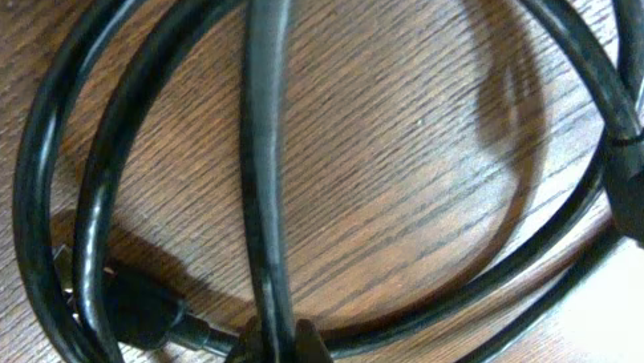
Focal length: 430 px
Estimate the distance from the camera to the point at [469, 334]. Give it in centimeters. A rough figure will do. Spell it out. Fifteen centimetres.
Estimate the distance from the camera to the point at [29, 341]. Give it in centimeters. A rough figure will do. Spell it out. Ten centimetres.
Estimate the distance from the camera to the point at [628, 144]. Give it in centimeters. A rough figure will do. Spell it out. Ten centimetres.
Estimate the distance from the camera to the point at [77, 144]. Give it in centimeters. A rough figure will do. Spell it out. Eight centimetres.
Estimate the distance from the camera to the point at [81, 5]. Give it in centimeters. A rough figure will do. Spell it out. Seven centimetres.
